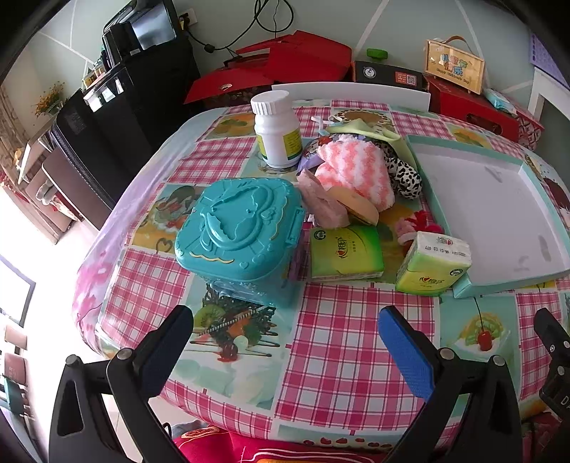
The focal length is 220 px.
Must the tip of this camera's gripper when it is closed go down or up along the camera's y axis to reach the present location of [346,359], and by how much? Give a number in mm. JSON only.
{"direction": "down", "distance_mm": 55}

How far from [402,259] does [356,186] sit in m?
0.08

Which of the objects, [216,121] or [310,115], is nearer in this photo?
[310,115]

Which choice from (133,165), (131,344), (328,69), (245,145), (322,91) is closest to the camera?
(131,344)

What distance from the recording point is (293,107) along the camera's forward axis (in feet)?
1.31

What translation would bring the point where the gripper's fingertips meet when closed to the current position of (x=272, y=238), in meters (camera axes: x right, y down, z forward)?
(-0.006, -0.039, -0.007)

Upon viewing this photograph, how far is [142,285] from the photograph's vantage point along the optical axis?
220 millimetres

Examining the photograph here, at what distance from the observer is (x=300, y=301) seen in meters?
0.19

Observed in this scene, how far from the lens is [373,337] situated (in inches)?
6.17

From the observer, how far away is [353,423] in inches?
4.57

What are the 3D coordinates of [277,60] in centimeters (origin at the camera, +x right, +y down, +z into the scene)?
(-1.7, -46.1, 40.3)

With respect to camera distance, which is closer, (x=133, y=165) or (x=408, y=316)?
(x=408, y=316)

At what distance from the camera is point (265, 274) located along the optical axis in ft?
0.40

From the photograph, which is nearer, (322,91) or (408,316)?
(408,316)

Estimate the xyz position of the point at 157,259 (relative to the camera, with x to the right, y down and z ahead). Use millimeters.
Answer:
(-154, 17, 235)

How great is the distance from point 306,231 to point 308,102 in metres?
0.35

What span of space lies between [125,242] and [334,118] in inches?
15.87

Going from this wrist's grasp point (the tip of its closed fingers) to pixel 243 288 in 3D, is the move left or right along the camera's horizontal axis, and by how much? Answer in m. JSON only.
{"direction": "left", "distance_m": 0.026}

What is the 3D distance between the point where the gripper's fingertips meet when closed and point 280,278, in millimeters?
15

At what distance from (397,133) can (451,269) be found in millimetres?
288

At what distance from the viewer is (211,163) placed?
323mm

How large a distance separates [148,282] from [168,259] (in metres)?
0.04

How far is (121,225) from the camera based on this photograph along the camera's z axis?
285 mm

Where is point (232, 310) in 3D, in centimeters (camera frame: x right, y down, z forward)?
(-4.8, 6.1, 19.4)

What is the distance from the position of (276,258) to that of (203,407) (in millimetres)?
147

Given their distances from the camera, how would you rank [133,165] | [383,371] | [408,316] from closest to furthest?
[383,371], [408,316], [133,165]

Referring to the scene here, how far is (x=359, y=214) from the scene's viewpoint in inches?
6.51
